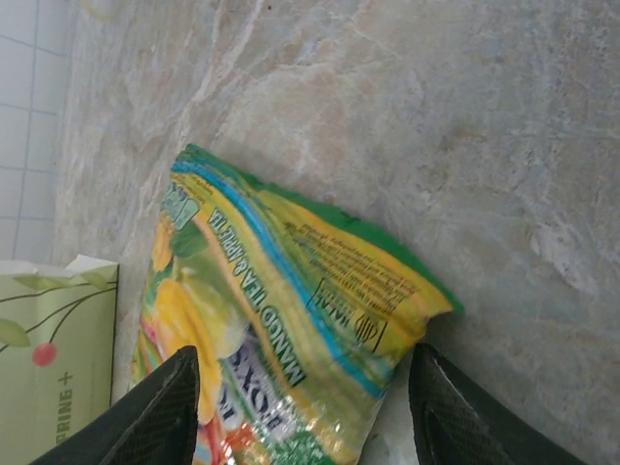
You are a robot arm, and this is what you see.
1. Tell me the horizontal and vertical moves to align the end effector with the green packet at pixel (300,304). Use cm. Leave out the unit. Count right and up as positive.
[-0.1, 1.1]
